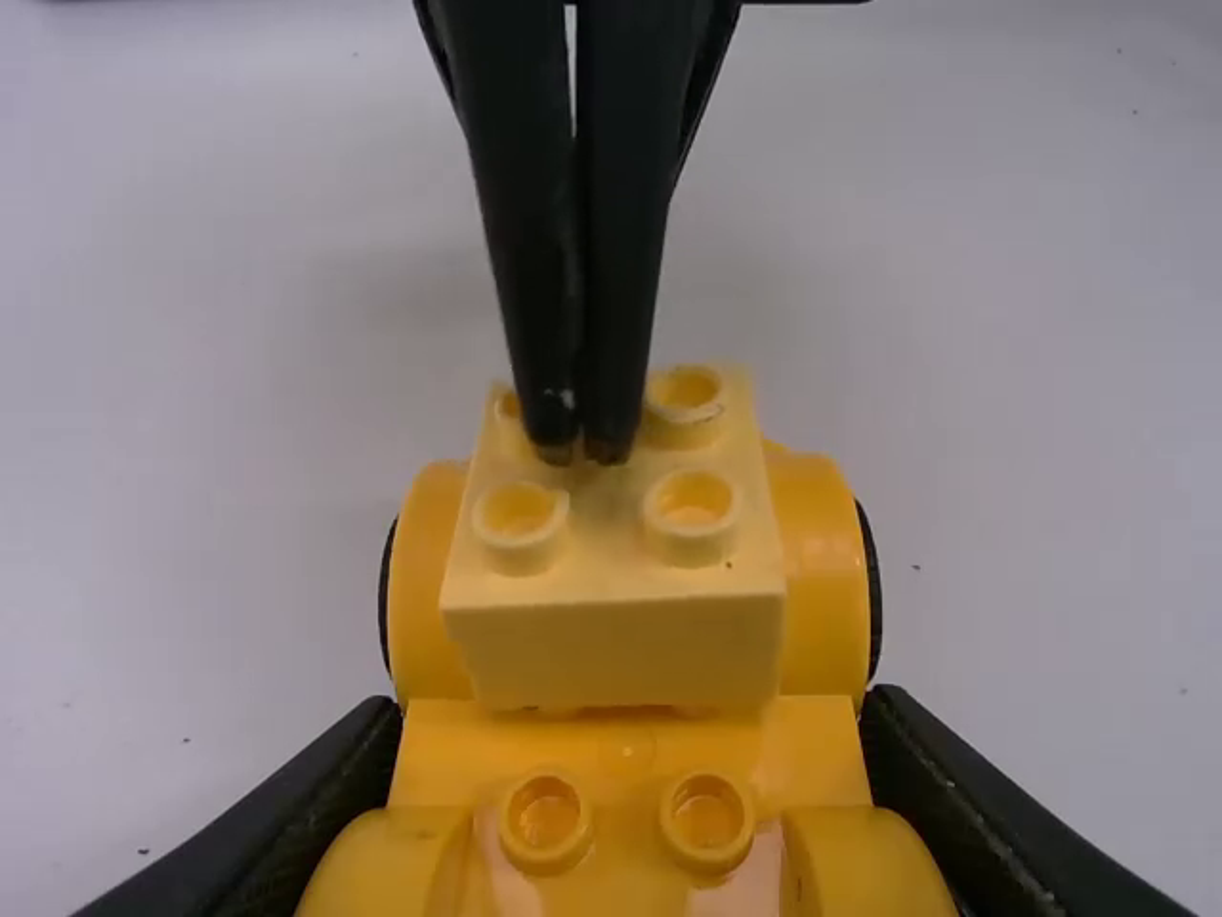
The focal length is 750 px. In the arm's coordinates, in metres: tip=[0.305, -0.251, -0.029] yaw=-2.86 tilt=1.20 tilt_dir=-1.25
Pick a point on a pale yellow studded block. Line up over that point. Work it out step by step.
Pale yellow studded block: at (621, 640)
Where the gripper would land: (631, 736)
Offset right in the image: about 0.002 m
Offset up in the image: about -0.002 m
Image right, in the arm's axes = (cos(yaw), sin(yaw)) = (cos(-2.86), sin(-2.86)) = (-0.961, -0.278)
Image up, in the arm's axes = (-sin(yaw), cos(yaw)) = (0.278, -0.961)
Move = offset right * image right + offset up * image up = 0.002 * (-0.961, -0.278) + (-0.002) * (0.278, -0.961) = (-0.002, 0.001) m
Target = tip + move = (0.305, -0.251) + (-0.002, 0.001) = (0.303, -0.250) m
Distance to move = sqrt((-0.002)^2 + 0.001^2) = 0.002 m
Already lined up (within 0.02 m)? 0.002 < 0.02, so yes
